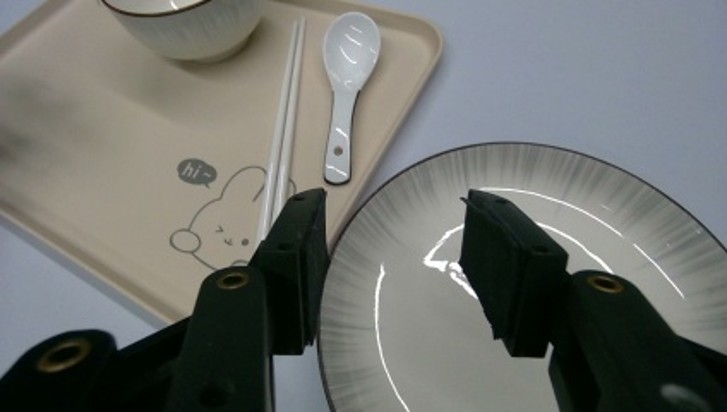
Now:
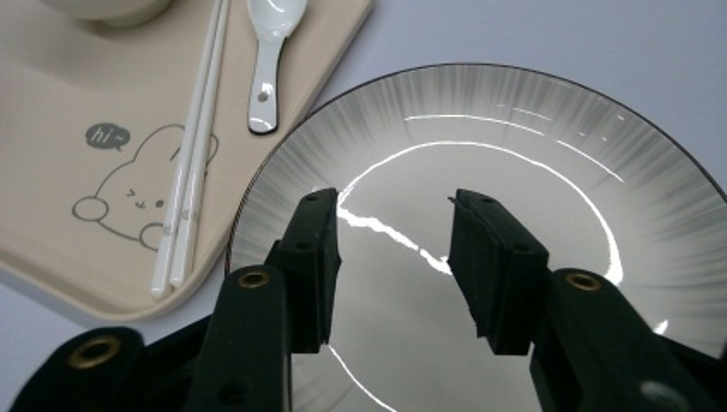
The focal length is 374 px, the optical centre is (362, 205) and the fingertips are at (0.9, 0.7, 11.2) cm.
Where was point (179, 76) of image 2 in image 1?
[259, 118]
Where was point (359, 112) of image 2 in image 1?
[429, 180]
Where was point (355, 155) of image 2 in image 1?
[423, 218]
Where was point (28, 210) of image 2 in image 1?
[132, 236]
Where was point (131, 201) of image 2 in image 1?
[220, 237]
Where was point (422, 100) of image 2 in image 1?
[486, 173]
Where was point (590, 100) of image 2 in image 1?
[643, 191]
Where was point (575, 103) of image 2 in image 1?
[628, 192]
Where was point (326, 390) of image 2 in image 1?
out of view
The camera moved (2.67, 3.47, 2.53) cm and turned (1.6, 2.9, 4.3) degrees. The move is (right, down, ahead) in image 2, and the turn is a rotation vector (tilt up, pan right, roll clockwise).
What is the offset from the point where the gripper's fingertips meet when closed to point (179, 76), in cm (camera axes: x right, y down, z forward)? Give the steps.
Same point in image 1: (259, 118)
Lens distortion: small
With the camera's turn undone = (259, 118) rotated by (-1.6, -2.9, -4.3) degrees = (233, 136)
Shift in y = 136 - 76 = 60 px
Pixels from centre = 136 - 205 = -69 px
Depth = (focal length * move down - pixels from centre * move ahead) / shift = (374 * 3.47 - (-69) * 2.53) / 60 = (1297.78 - (-174.57)) / 60 = 1472.35 / 60 = 24.5 cm
Right of the camera = (x - centre x) * depth / focal length = (179 - 362) * 24.5 / 374 = -12.0 cm
Down from the camera = (y - centre y) * depth / focal length = (76 - 205) * 24.5 / 374 = -8.5 cm
From the fingertips = (right, down, depth) - fingertips = (-12.0, -8.5, 24.5) - (0.9, 0.7, 11.2) = (-12.9, -9.2, 13.3) cm
Is that point where the fingertips would close? no
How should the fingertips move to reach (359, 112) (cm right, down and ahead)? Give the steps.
Same point in image 1: (429, 180)
Lens distortion: small
With the camera's turn undone = (429, 180) rotated by (-1.6, -2.9, -4.3) degrees = (408, 186)
Shift in y = 186 - 112 = 74 px
Pixels from centre = 186 - 205 = -19 px
Depth = (focal length * move down - pixels from centre * move ahead) / shift = (374 * 3.47 - (-19) * 2.53) / 74 = (1297.78 - (-48.07)) / 74 = 1345.85 / 74 = 18.2 cm
Right of the camera = (x - centre x) * depth / focal length = (359 - 362) * 18.2 / 374 = -0.1 cm
Down from the camera = (y - centre y) * depth / focal length = (112 - 205) * 18.2 / 374 = -4.5 cm
From the fingertips = (right, down, depth) - fingertips = (-0.1, -4.5, 18.2) - (0.9, 0.7, 11.2) = (-1.0, -5.2, 7.0) cm
Is that point where the fingertips would close? no
